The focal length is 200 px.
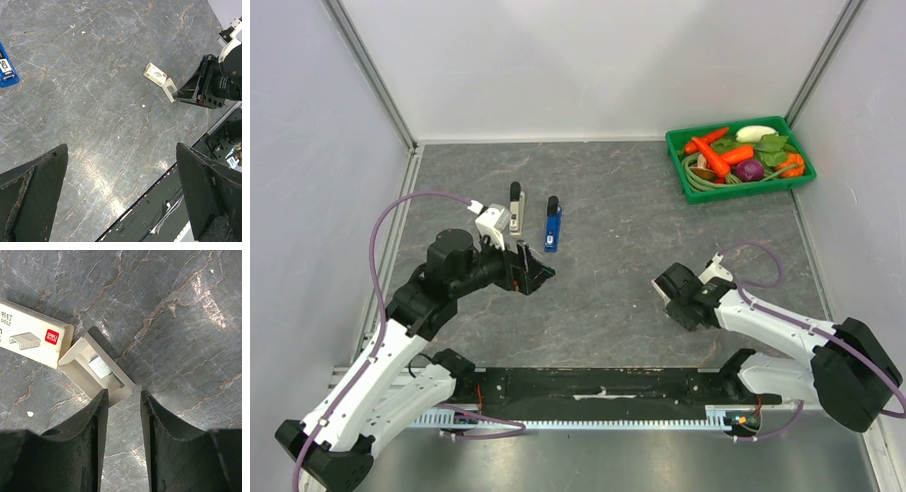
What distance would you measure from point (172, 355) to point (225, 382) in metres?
0.043

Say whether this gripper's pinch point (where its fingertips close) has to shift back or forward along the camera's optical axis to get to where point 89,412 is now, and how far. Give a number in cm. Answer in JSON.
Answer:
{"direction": "back", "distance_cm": 4.8}

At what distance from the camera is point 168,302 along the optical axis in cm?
12.3

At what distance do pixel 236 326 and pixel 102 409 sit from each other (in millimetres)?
97

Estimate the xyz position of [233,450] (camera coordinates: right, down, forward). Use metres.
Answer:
(0.018, 0.013, 0.031)

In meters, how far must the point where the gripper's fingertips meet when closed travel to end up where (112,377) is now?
0.015

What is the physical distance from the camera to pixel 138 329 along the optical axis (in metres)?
0.134

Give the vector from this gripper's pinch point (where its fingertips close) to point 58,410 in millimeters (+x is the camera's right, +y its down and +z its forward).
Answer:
(-59, 18, 31)

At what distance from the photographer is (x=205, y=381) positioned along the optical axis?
141 millimetres

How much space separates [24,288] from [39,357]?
49mm

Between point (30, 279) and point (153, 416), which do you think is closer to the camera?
point (153, 416)

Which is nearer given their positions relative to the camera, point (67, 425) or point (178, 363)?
point (67, 425)

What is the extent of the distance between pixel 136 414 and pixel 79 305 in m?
0.096

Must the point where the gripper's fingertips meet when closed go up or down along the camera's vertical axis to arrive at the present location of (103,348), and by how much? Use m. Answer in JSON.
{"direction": "up", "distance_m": 0.035}

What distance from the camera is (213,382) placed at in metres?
0.140

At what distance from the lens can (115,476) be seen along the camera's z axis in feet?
0.677

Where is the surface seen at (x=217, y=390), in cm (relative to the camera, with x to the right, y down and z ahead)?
(7.1, 1.4, 14.2)

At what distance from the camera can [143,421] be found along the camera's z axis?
0.128m

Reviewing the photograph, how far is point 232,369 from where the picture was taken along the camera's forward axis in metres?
0.133

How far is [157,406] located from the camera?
0.108 meters

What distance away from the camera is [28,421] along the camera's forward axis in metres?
0.195

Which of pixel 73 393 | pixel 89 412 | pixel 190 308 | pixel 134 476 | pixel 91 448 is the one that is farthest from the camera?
pixel 134 476

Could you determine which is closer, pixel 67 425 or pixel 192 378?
pixel 67 425

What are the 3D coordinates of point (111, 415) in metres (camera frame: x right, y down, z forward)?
(-0.008, 0.038, 0.171)

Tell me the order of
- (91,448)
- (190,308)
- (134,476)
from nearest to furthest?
(91,448) → (190,308) → (134,476)

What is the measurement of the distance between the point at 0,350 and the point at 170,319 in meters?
0.137

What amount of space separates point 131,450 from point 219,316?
0.137 m
